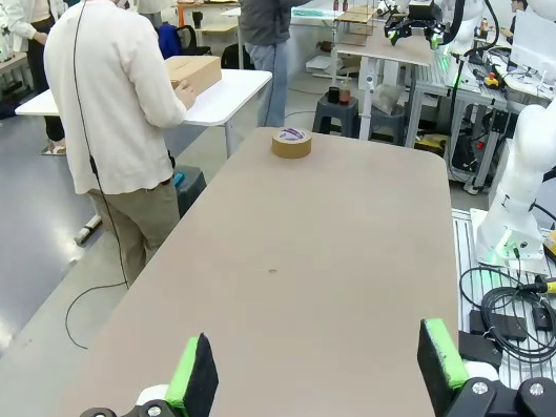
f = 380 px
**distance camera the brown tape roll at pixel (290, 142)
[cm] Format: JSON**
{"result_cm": 101}

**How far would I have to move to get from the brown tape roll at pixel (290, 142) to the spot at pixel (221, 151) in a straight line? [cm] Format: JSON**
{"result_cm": 190}

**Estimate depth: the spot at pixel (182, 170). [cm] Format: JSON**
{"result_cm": 189}

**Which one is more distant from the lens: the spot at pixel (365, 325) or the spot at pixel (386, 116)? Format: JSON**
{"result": "spot at pixel (386, 116)"}

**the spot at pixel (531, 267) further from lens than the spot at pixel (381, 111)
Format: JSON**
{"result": false}

